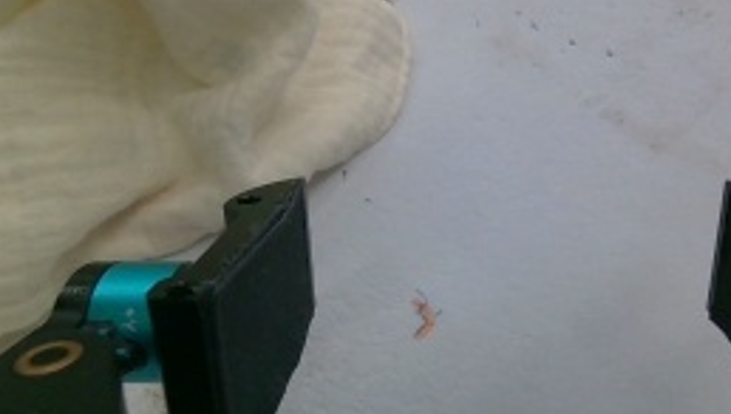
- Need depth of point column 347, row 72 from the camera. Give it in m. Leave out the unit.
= 0.204
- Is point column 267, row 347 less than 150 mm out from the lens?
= yes
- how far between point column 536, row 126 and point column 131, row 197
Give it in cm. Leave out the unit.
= 12.0
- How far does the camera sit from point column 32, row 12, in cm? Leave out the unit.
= 16.1
